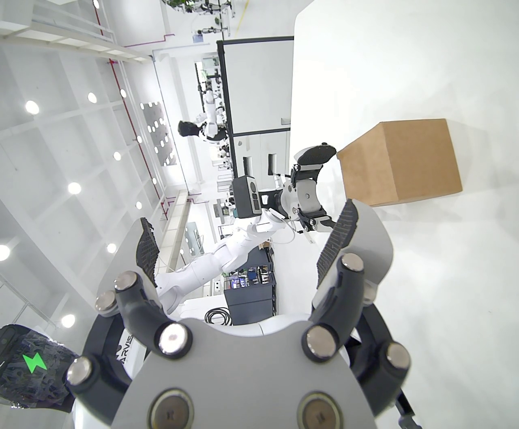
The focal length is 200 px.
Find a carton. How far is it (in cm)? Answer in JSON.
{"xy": [402, 163], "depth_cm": 19.2}
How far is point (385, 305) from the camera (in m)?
0.32
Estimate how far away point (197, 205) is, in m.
6.09
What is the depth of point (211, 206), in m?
6.03
